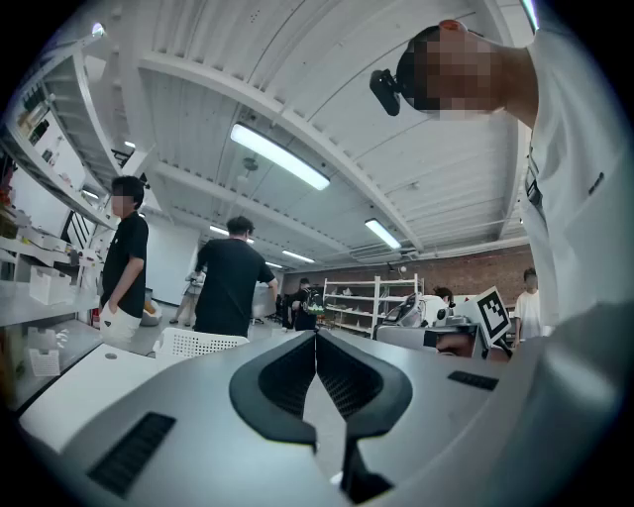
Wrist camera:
Query: The spot at (x=344, y=179) vs the spot at (x=352, y=276): is the first one nearer the camera? (yes/no)
Result: yes
Query: How far off is the basket at (x=203, y=343) from whoever took this picture? [metres] Digits only.
Result: 0.53
Query: More than 4 m between the camera and the spot at (x=431, y=192)? (yes/no)
Result: no
